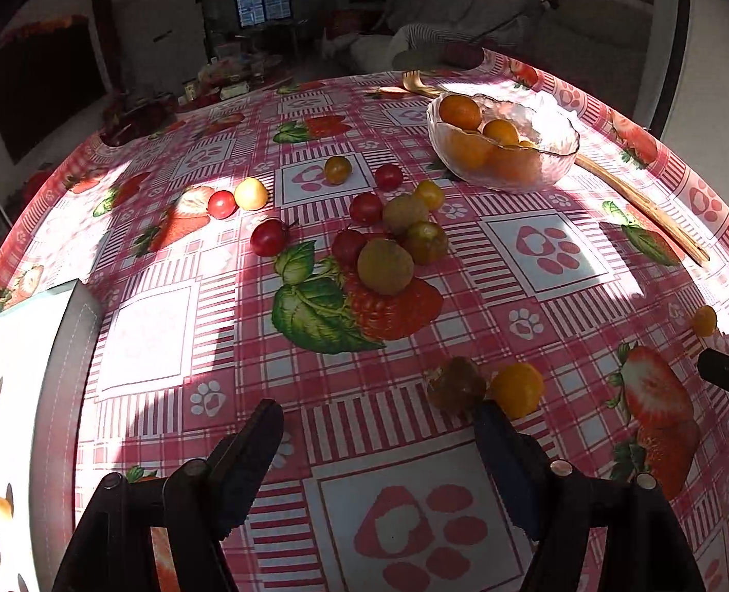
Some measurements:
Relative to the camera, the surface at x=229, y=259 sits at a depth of 0.185m.
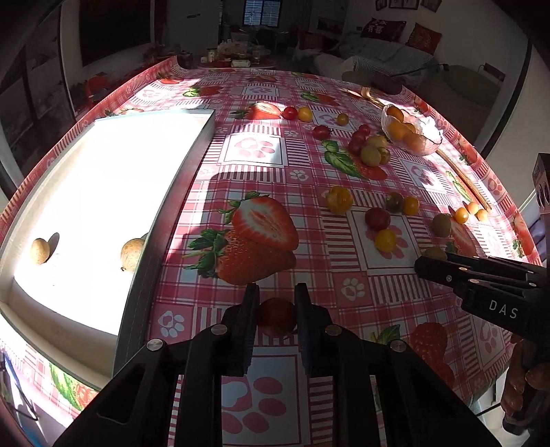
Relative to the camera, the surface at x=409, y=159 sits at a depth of 0.281m.
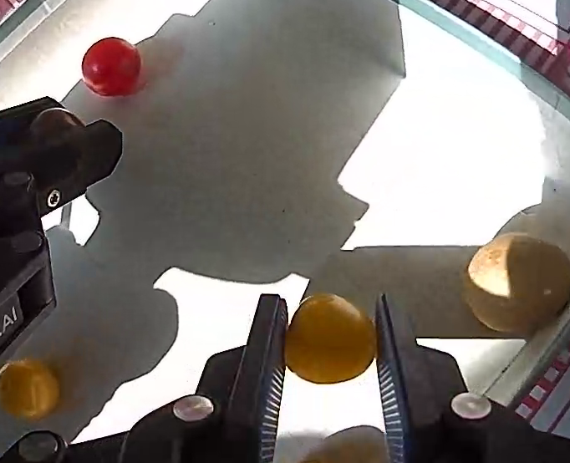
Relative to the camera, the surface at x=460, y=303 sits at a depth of 0.129m.
